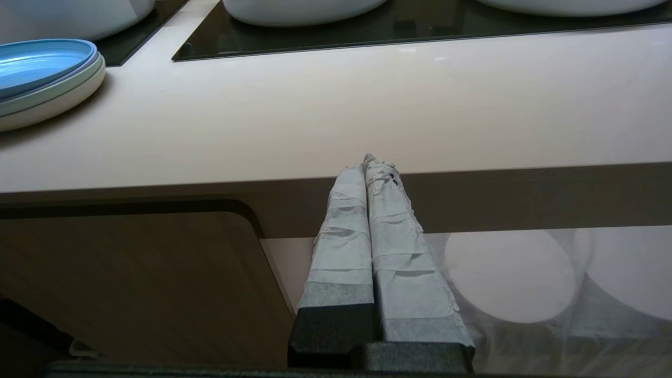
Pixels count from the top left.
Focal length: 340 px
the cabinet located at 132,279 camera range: 417 millimetres
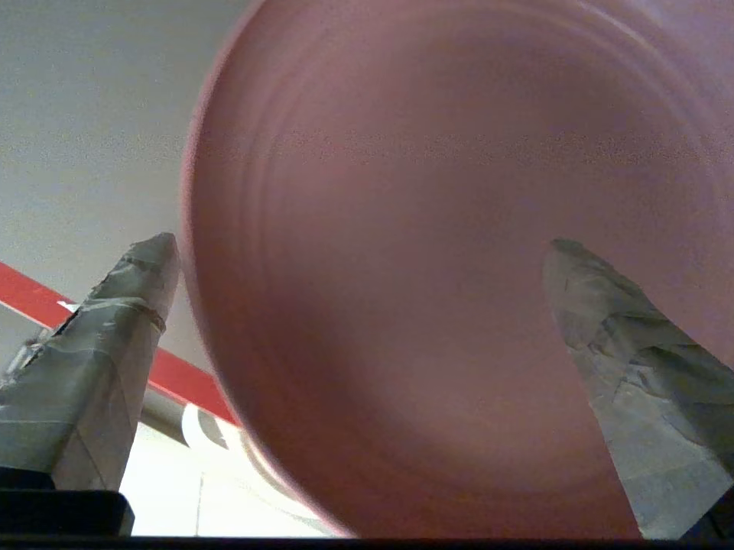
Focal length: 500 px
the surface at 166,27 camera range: 140 millimetres
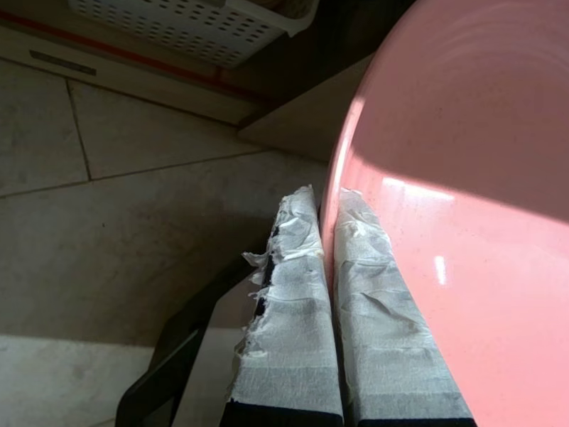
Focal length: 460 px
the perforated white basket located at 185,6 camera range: 459 millimetres
